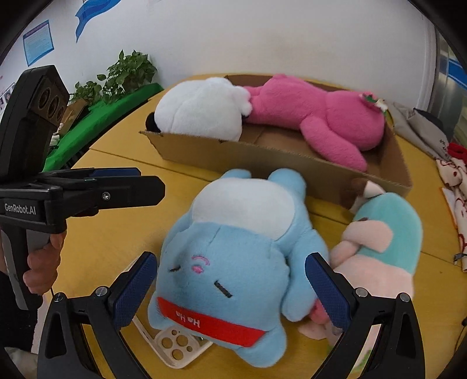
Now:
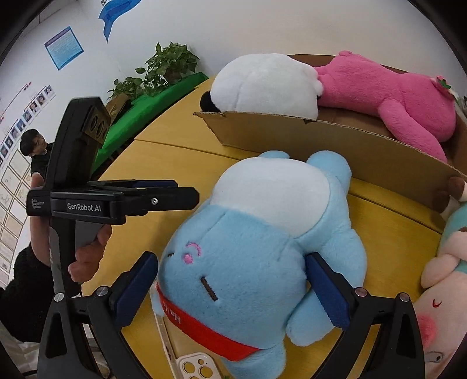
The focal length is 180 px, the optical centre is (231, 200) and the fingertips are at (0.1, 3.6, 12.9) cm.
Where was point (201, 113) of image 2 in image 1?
[145, 132]
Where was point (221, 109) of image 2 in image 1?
[161, 129]
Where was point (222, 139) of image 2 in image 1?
[162, 153]
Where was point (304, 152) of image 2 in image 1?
[223, 165]
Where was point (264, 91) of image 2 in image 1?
[193, 116]
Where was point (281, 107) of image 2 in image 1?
[205, 129]
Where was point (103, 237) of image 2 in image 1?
[56, 240]
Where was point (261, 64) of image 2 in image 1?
[194, 93]
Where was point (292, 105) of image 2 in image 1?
[215, 126]
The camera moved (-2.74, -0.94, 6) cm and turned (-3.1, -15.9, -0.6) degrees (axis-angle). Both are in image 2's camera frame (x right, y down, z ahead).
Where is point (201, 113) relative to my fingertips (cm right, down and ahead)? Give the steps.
In image 1: (145, 132)
Lens distortion: too large to triangulate
Depth by eye ~ 23.9 cm
Right of the camera ~ -4.4 cm
Down from the camera ~ -12.9 cm
From the fingertips = (right, down, depth) - fingertips = (-4.4, -12.9, 23.9) - (0.1, 3.6, 12.9) = (-4.5, -16.5, 11.0) cm
Between the fingers? no
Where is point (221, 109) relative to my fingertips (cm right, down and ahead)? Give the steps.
In image 1: (161, 129)
Lens distortion: large, but it mostly cancels out here
Corrected for the turn = (161, 129) rotated by (3.1, 15.9, 0.6) degrees = (214, 122)
Disparity in y = 122 - 109 = 13 px
Pixels from centre = 122 - 200 = -78 px
Depth = (focal length * move down - pixels from centre * move ahead) / disparity = (180 * (-0.94) - (-78) * 6) / 13 = (-169.2 - (-468)) / 13 = 298.8 / 13 = 23.0 cm
Right of the camera ~ -1.4 cm
Down from the camera ~ -12.9 cm
From the fingertips = (right, down, depth) - fingertips = (-1.4, -12.9, 23.0) - (0.1, 3.6, 12.9) = (-1.5, -16.5, 10.1) cm
Between the fingers? no
